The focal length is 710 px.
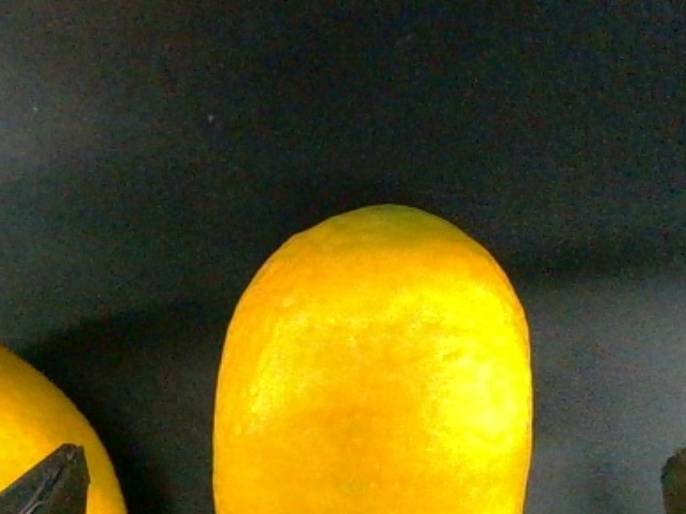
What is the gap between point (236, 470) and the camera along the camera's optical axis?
0.351 feet

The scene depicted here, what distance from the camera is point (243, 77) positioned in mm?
163

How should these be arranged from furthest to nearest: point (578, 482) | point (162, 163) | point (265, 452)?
point (162, 163) → point (578, 482) → point (265, 452)

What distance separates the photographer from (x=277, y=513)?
4.04 inches

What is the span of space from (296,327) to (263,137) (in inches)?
2.63

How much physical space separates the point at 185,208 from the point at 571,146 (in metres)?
0.085

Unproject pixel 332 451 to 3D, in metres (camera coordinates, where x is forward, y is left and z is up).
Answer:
(0.100, 0.002, -0.028)

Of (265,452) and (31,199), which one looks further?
(31,199)

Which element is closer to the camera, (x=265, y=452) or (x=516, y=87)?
(x=265, y=452)

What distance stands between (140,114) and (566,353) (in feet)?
0.357

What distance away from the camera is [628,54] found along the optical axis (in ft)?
0.500

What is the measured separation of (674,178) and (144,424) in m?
0.124

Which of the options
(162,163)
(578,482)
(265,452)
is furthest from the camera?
(162,163)

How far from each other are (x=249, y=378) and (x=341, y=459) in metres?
0.019

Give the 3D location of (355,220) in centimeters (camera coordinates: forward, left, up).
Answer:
(12.0, -0.2, 0.6)

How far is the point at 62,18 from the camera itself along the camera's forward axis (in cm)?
17.3

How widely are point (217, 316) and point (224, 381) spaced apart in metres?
0.042

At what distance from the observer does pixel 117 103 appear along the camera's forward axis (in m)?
0.167

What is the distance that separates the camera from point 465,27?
0.517 ft

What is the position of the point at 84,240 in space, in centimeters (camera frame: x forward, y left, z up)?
(16.3, 6.0, 0.4)

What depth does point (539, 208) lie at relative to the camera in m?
0.150

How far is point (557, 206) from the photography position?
149 mm
